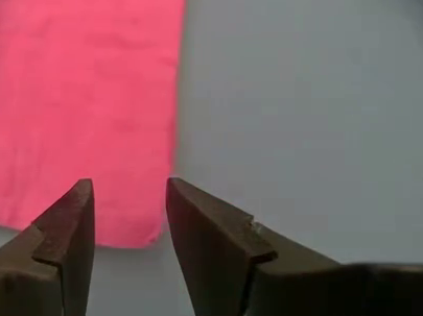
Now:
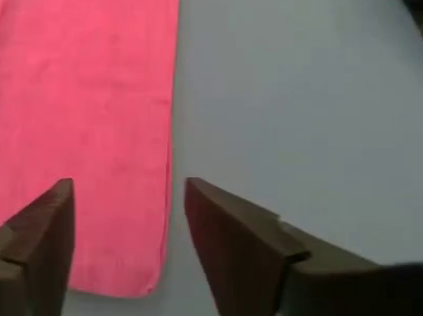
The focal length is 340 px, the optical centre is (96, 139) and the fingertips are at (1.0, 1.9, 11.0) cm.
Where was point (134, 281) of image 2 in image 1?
[136, 232]
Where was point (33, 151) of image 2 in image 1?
[37, 107]
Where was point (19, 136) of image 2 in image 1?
[22, 91]
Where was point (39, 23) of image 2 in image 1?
out of view
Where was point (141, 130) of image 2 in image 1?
[146, 89]
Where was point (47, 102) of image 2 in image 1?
[51, 59]
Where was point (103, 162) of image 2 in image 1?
[108, 118]
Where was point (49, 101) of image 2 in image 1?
[53, 59]
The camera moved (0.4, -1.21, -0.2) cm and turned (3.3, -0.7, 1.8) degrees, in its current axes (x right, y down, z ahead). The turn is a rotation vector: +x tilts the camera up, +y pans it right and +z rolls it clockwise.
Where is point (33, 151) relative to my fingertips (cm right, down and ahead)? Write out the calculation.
Match in image 1: (37, 107)
Lens distortion: small
With the camera's turn undone = (37, 107) rotated by (-3.3, 0.7, -1.8) degrees = (41, 129)
Parallax in y = 129 − 151 = -22 px
Pixels from centre = 129 − 139 = -10 px
Depth = (focal length × move down − pixels from centre × move ahead) / parallax = (340 × (-1.21) − (-10) × (-0.2)) / (-22) = (-411.4 − 2) / (-22) = -413.4 / (-22) = 18.8 cm
Right of the camera = (x − centre x) × depth / focal length = (33 − 96) × 18.8 / 340 = -3.5 cm
Down from the camera = (y − centre y) × depth / focal length = (151 − 139) × 18.8 / 340 = 0.7 cm
Offset = (right, down, depth) − fingertips = (-3.5, 0.7, 18.8) − (1.0, 1.9, 11.0) = (-4.5, -1.2, 7.8) cm
Between the fingers? no
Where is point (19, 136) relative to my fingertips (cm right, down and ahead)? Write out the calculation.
Match in image 1: (22, 91)
Lens distortion: small
With the camera's turn undone = (22, 91) rotated by (-3.3, 0.7, -1.8) degrees = (26, 113)
Parallax in y = 113 − 136 = -23 px
Pixels from centre = 113 − 139 = -26 px
Depth = (focal length × move down − pixels from centre × move ahead) / parallax = (340 × (-1.21) − (-26) × (-0.2)) / (-23) = (-411.4 − 5.2) / (-23) = -416.6 / (-23) = 18.1 cm
Right of the camera = (x − centre x) × depth / focal length = (19 − 96) × 18.1 / 340 = -4.1 cm
Down from the camera = (y − centre y) × depth / focal length = (136 − 139) × 18.1 / 340 = -0.2 cm
Offset = (right, down, depth) − fingertips = (-4.1, -0.2, 18.1) − (1.0, 1.9, 11.0) = (-5.1, -2.1, 7.1) cm
Between the fingers? no
